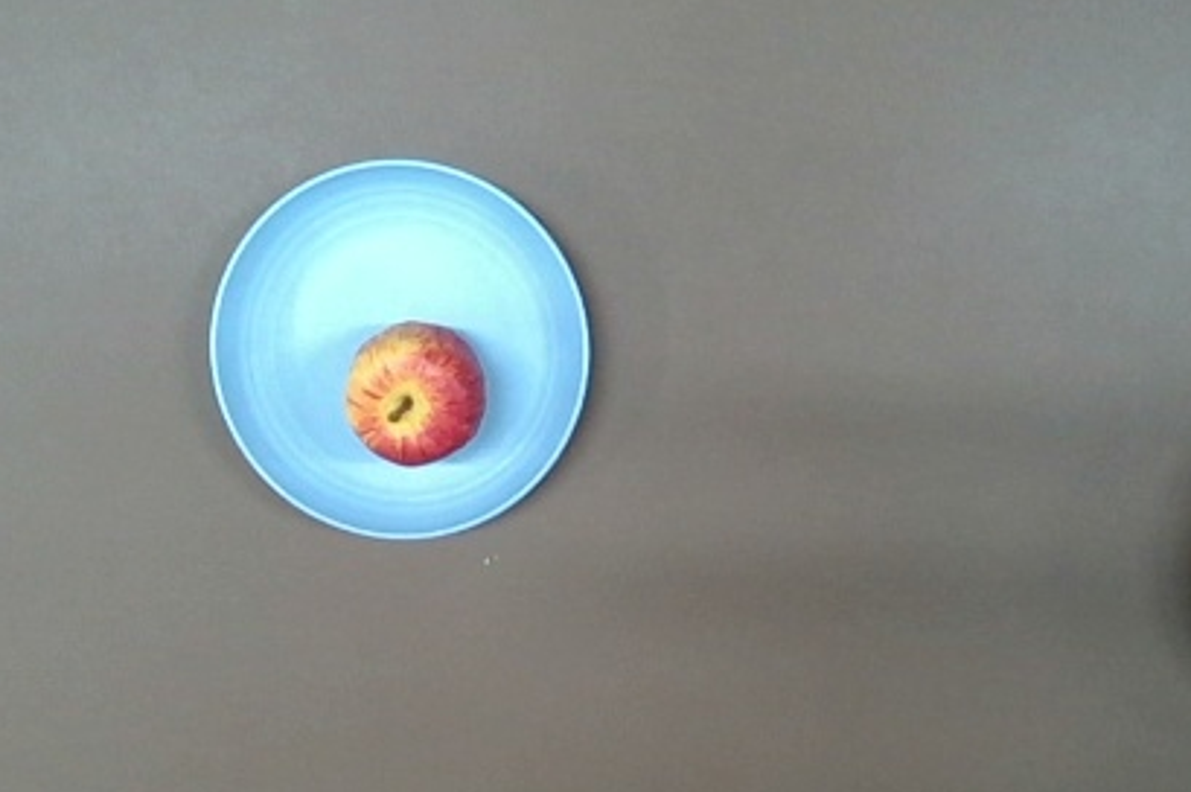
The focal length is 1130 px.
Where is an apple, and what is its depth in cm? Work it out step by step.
Location: (414, 382)
Edge pixels: (416, 321), (416, 464)
Apparent span = 464 - 321 = 143 px
Real span ≈ 7.1 cm
Depth = focal length × real span / apparent span = 1130 × 7.1 / 143 = 56.1 cm
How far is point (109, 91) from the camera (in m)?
0.591
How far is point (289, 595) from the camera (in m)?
0.645
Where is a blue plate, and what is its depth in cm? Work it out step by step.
Location: (368, 248)
Edge pixels: (211, 349), (589, 349)
Apparent span = 589 - 211 = 378 px
Real span ≈ 20.0 cm
Depth = focal length × real span / apparent span = 1130 × 20.0 / 378 = 59.8 cm
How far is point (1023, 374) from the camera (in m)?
0.621
